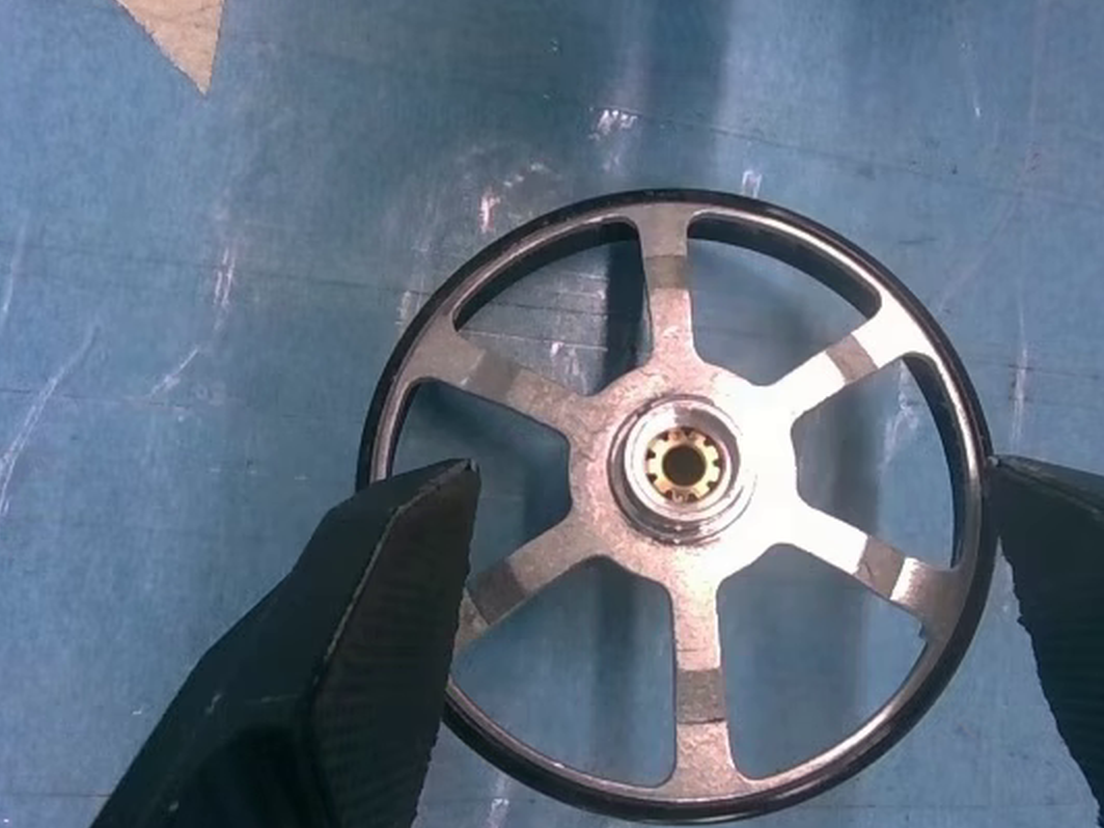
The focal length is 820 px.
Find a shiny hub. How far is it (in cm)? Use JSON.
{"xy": [681, 457], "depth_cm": 10.7}
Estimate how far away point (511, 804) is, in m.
0.128
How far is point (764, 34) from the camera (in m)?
0.145
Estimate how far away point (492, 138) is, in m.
0.131
